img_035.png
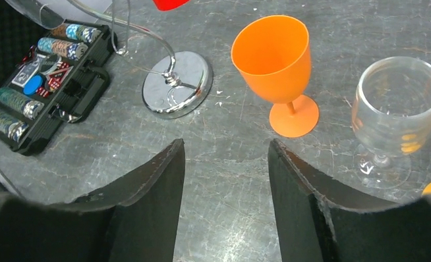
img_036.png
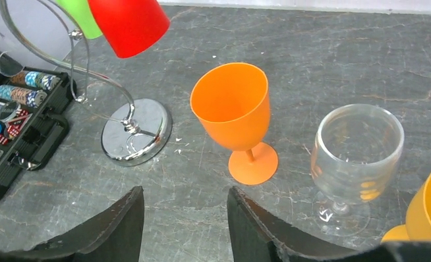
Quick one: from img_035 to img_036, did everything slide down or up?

Down

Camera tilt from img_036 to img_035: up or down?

Down

